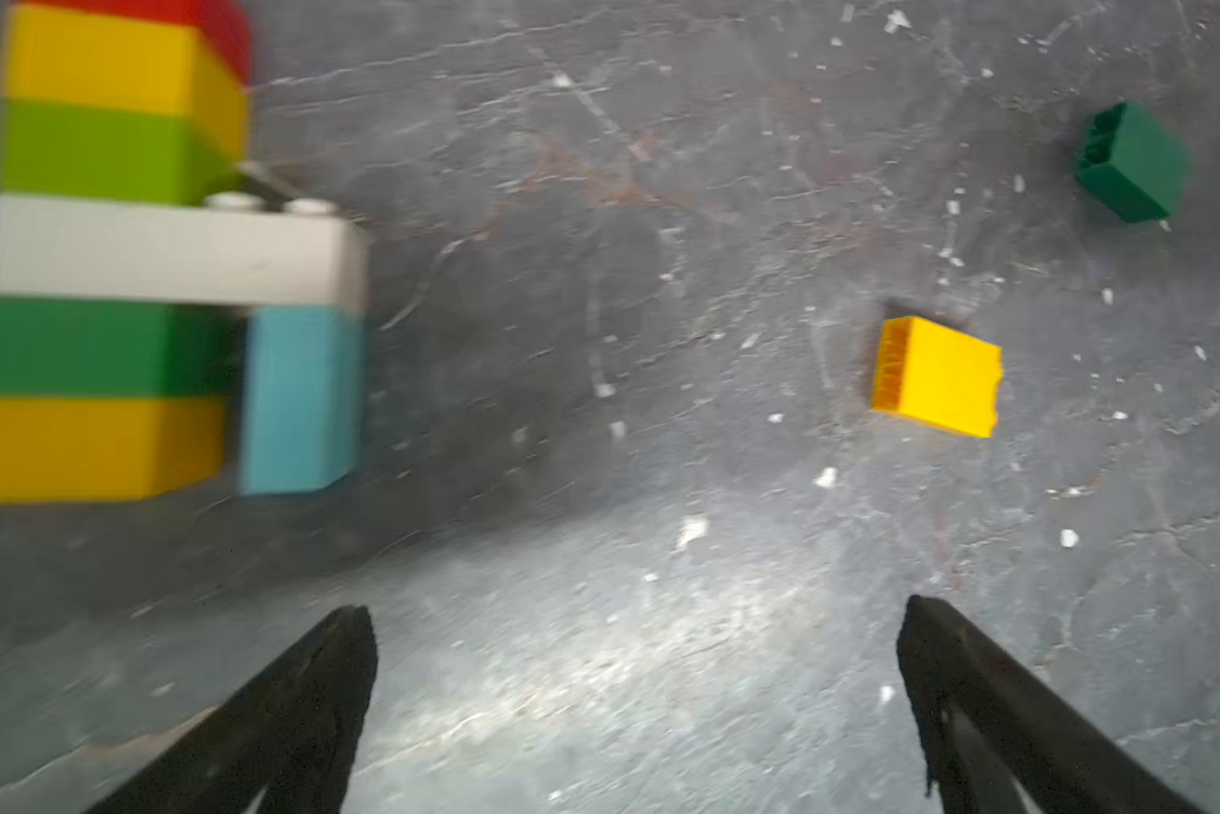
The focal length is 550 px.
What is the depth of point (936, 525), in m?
0.202
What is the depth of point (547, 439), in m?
0.167
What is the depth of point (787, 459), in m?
0.188
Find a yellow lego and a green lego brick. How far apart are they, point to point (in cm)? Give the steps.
Yellow lego: at (938, 369), depth ≈ 19.3 cm
Green lego brick: at (1135, 161), depth ≈ 22.6 cm
Gap in the image plane ≈ 12.6 cm
Depth gap = 22.6 − 19.3 = 3.3 cm
Straight-line distance = √(gap in the image plane² + depth gap²) = √(12.6² + 3.3²) = 13.0 cm
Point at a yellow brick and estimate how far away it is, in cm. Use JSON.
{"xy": [79, 58], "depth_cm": 11.7}
